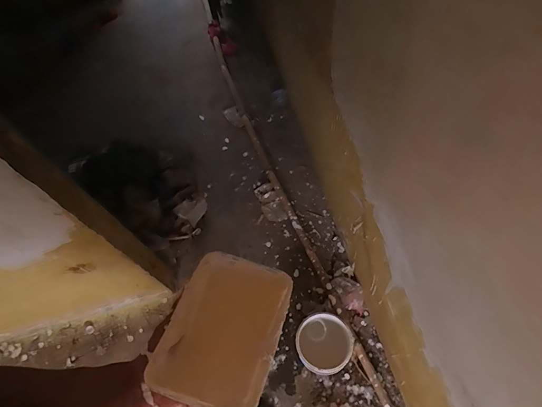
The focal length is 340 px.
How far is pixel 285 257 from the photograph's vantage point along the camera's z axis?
1428 millimetres

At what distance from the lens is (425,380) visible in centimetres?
90.0

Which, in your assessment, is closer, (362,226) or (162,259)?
(362,226)

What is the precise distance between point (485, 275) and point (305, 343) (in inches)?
29.78

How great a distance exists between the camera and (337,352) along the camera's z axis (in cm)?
107.6

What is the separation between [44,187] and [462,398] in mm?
986

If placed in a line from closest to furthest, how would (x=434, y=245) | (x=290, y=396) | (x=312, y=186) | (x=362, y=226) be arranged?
(x=434, y=245), (x=362, y=226), (x=290, y=396), (x=312, y=186)

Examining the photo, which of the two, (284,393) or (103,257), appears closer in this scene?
(103,257)

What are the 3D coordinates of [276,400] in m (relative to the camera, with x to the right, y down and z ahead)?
(0.017, 0.683, 1.181)

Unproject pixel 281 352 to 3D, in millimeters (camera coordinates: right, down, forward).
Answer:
(37, 541, 1231)

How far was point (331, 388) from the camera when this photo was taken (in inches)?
46.14

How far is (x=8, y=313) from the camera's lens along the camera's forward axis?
1054mm

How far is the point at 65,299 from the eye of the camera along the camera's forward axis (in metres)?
1.127

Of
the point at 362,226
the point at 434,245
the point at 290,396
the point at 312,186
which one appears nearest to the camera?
the point at 434,245

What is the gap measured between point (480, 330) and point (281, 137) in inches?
52.05

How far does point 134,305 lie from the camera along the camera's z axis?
1337 mm

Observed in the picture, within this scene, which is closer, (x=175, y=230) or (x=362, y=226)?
(x=362, y=226)

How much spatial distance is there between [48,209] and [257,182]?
0.965 metres

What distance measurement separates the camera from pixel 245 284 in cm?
43.3

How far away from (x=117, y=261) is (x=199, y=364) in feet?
2.455

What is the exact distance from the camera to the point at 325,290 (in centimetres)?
131.9

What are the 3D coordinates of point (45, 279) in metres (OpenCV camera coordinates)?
(-0.672, 0.226, 1.015)

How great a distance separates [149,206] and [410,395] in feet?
3.883
